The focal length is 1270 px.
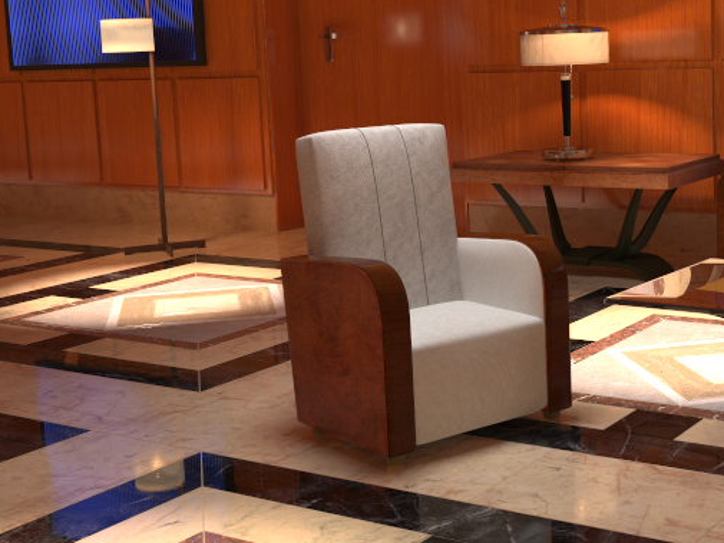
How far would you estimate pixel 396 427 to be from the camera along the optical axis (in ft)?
12.3

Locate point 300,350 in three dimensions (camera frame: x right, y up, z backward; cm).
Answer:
(-19, -25, -407)

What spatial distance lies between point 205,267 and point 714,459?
14.0 feet

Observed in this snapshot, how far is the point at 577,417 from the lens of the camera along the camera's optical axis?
13.6ft

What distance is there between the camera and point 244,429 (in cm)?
426

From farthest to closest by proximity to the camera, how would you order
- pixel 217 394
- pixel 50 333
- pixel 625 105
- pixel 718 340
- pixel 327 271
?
pixel 625 105 > pixel 50 333 > pixel 718 340 > pixel 217 394 > pixel 327 271

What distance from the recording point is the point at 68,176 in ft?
32.1

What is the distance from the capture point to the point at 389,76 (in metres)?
8.28

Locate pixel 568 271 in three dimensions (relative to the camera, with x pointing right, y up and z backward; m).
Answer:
(1.09, 0.00, -6.68)

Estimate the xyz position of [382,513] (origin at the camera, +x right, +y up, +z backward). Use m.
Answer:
(0.06, -0.64, -3.43)

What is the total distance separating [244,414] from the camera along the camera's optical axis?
14.5ft

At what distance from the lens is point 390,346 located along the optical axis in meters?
3.69

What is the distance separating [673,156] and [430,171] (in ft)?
8.30

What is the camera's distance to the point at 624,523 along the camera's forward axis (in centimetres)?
324

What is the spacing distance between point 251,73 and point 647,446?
17.4 ft

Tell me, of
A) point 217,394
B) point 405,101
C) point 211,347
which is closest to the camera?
point 217,394

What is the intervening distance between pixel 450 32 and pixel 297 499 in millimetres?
4893

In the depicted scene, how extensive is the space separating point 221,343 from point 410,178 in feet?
5.35

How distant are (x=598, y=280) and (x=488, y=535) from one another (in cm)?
335

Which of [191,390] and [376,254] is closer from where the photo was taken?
[376,254]

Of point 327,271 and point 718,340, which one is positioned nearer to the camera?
point 327,271

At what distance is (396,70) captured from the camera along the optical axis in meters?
8.23

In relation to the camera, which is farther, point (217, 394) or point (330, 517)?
point (217, 394)
